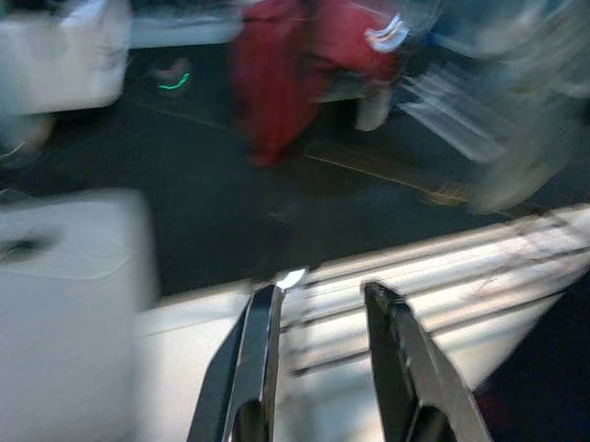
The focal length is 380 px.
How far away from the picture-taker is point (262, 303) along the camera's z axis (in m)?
0.092

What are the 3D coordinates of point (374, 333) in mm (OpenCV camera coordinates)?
(19, 28, 95)

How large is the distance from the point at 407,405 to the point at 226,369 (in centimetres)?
3.6

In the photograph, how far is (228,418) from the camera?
6.7cm

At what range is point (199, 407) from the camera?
0.076 m

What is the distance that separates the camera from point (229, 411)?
0.065 m

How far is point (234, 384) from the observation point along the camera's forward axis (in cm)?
7.0

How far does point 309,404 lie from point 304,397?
18mm

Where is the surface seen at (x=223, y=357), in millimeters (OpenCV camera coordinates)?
(-16, 28, 77)

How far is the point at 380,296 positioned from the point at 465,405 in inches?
1.65

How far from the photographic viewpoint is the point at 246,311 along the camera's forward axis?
107 mm

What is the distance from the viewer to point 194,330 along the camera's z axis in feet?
3.005

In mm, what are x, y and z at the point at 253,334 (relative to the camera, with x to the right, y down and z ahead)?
(-10, 24, 81)

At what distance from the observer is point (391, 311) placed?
0.090m

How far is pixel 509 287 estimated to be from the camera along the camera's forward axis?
104.8cm

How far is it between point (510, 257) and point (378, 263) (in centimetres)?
40.6
